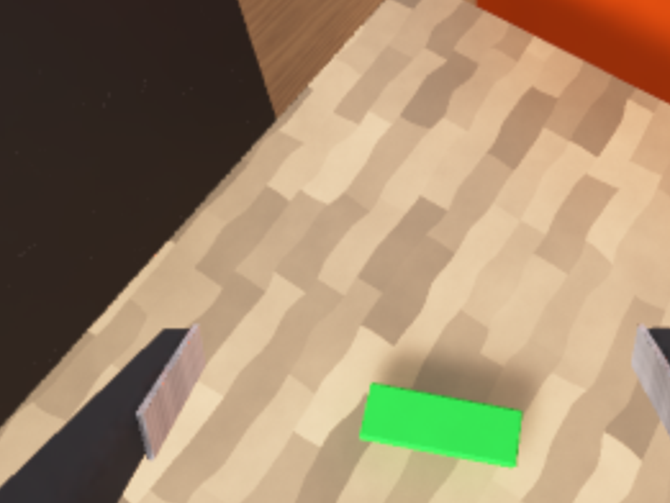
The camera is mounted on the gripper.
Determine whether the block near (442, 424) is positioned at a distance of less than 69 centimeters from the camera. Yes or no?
yes

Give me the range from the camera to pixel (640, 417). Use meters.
roughly 0.378 meters

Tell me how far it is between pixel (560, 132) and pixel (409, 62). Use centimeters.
roughly 14.1 centimeters

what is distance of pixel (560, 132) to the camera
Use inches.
roughly 18.4 inches

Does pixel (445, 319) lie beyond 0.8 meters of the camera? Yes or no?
no

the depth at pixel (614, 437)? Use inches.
roughly 14.8 inches

